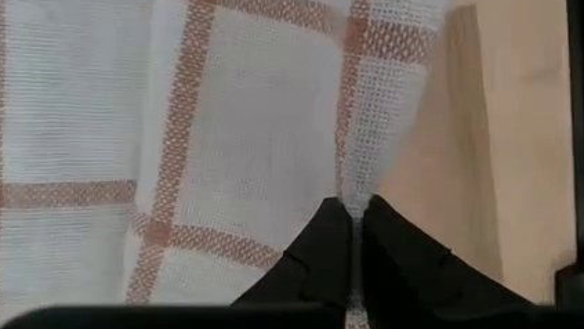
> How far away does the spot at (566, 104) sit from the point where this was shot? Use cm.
20.2 cm.
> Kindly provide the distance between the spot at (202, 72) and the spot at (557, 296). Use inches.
8.6 in.
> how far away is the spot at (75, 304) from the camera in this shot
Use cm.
14.7 cm.
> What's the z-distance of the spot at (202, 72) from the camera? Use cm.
13.8 cm.
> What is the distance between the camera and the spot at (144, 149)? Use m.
0.140 m.
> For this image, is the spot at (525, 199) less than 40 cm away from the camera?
Yes.
